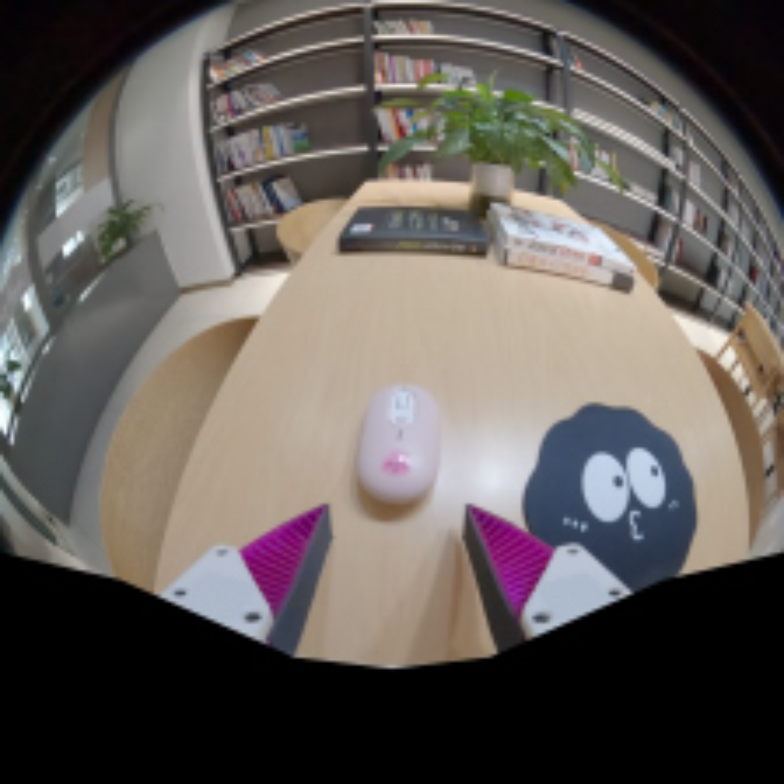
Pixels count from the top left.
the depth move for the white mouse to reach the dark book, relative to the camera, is farther
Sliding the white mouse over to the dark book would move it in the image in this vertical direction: up.
